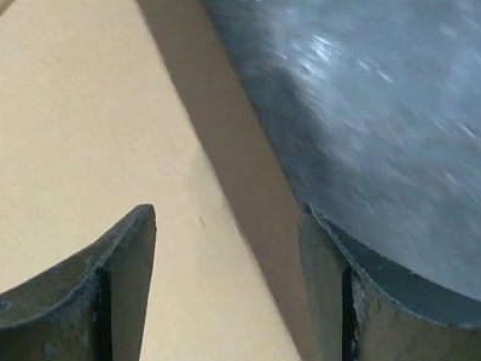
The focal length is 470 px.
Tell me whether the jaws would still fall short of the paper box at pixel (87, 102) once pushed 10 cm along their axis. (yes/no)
No.
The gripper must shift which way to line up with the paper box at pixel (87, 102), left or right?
Left.
